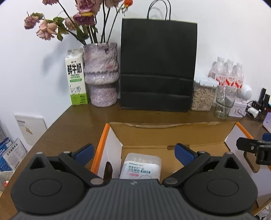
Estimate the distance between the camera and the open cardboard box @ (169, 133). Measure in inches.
10.8 in.
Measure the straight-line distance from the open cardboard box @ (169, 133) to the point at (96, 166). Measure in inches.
6.9 in.
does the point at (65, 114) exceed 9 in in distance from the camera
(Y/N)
Y.
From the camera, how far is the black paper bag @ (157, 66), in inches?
15.8 in.
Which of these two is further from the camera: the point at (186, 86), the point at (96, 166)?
The point at (186, 86).
